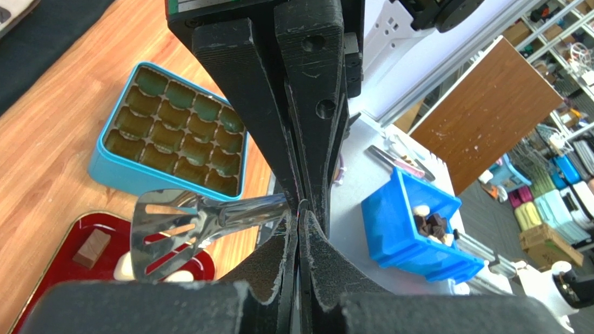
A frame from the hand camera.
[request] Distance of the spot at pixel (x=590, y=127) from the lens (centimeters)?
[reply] 356.2 centimeters
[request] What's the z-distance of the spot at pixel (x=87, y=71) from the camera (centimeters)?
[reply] 50.2 centimeters
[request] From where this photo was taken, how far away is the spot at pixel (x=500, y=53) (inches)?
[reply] 86.4 inches
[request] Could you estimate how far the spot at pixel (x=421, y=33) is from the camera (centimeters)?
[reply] 43.2 centimeters
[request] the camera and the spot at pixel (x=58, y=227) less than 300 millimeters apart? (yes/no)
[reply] no
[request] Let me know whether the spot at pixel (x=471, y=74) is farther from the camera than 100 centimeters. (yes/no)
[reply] yes
